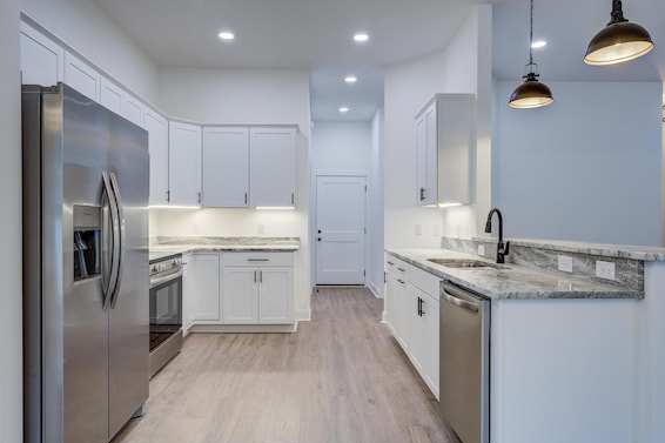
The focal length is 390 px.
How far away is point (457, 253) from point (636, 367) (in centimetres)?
210

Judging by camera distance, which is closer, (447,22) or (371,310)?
(447,22)

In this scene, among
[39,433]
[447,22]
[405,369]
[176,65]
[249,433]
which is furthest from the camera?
[176,65]

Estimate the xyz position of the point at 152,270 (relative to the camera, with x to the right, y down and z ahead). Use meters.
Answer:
(-1.42, 0.39, 3.03)

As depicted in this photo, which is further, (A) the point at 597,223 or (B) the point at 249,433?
(A) the point at 597,223

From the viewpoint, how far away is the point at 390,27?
12.9 feet

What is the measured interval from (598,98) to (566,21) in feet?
7.27

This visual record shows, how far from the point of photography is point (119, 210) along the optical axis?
80.2 inches

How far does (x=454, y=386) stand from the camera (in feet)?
6.88

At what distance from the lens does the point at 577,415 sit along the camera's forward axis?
5.65 ft

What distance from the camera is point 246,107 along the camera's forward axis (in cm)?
486

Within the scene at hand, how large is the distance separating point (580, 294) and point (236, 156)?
3.72 m

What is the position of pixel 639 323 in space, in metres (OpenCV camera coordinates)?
(1.33, 0.44, 1.75)

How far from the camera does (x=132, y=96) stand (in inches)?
139

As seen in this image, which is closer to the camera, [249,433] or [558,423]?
[558,423]

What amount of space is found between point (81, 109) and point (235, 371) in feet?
7.45

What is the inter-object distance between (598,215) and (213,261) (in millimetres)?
5172

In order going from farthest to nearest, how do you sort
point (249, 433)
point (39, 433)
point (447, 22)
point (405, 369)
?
point (447, 22)
point (405, 369)
point (249, 433)
point (39, 433)

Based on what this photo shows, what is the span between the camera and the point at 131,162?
225 cm

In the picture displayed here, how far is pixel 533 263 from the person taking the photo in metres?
2.53

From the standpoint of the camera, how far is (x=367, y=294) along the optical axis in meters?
6.78

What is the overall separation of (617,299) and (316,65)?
13.3ft

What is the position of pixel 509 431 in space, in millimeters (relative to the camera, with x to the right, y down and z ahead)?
(759, 906, 1703)
